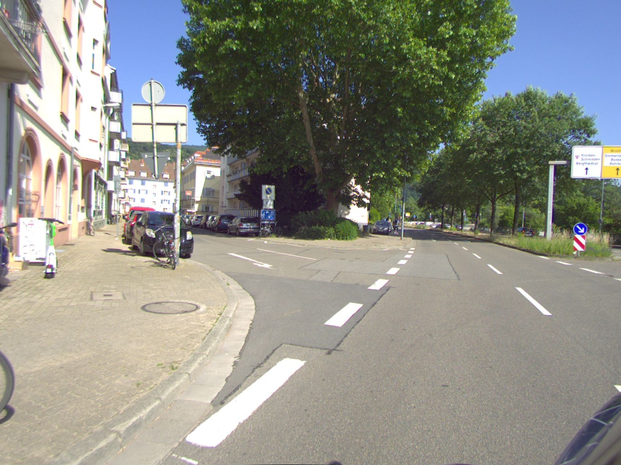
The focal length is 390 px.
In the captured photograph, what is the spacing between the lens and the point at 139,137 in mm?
10398

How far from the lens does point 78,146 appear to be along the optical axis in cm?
1820

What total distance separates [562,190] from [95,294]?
3752 cm

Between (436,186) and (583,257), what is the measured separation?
39670 millimetres

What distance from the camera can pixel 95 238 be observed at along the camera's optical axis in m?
19.1

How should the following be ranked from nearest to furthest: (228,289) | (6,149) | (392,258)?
(228,289), (6,149), (392,258)

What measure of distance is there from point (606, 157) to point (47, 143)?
3409cm

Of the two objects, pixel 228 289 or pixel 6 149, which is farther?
pixel 6 149

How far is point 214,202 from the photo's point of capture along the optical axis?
76.7 metres

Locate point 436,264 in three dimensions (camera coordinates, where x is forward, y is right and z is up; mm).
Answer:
(13861, 4431, -1077)

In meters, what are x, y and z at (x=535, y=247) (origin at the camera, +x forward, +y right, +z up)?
(23.01, 13.04, -0.84)

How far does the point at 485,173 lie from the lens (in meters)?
35.5

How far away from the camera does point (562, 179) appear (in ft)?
111

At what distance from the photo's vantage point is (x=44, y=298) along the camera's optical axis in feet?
18.9

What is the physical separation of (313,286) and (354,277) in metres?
1.96

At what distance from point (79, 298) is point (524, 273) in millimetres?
11803

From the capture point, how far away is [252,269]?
35.8 ft

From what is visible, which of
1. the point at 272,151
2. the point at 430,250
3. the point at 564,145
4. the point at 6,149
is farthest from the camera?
the point at 564,145

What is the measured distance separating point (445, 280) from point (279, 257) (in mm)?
6364

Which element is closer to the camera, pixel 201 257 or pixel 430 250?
pixel 201 257

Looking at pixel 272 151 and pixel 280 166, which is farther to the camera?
pixel 280 166

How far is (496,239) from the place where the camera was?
3404cm

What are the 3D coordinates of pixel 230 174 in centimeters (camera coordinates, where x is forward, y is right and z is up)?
(6120, -1293, 889)
